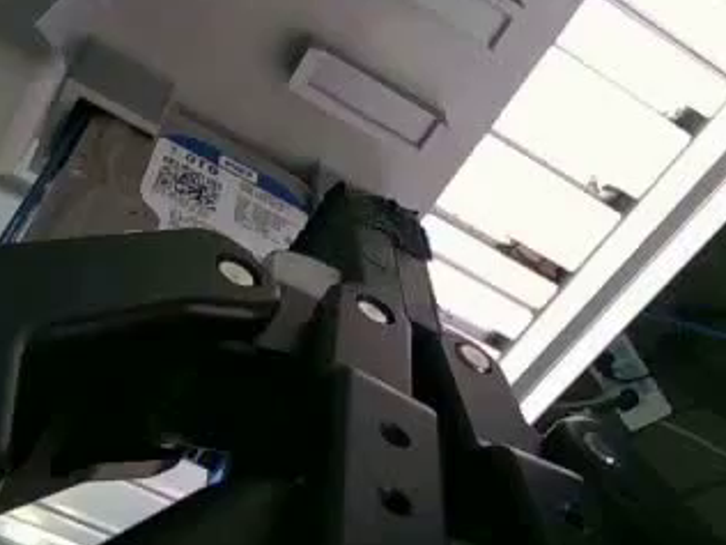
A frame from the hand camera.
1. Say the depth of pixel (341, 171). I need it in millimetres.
348 millimetres from the camera.
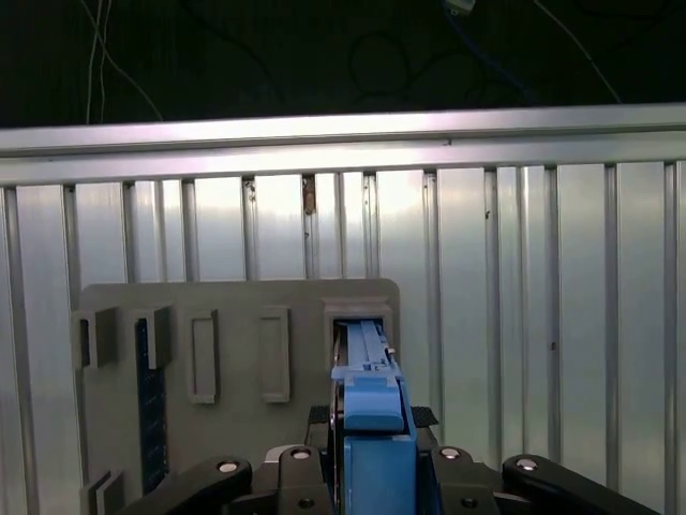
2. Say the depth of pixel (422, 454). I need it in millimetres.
125 millimetres from the camera.
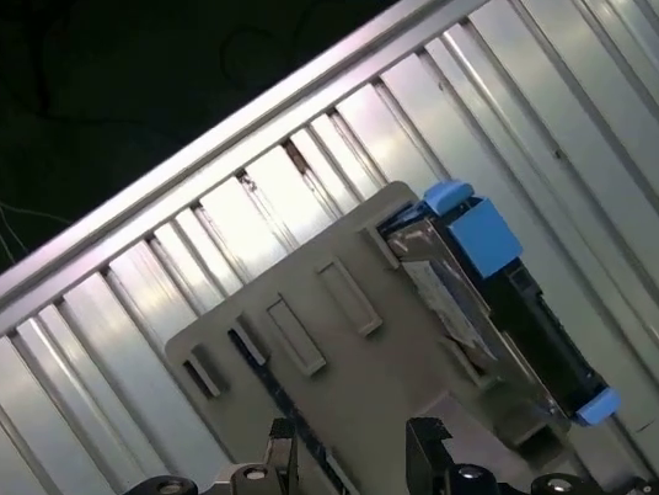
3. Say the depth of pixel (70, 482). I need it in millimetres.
338 millimetres from the camera.
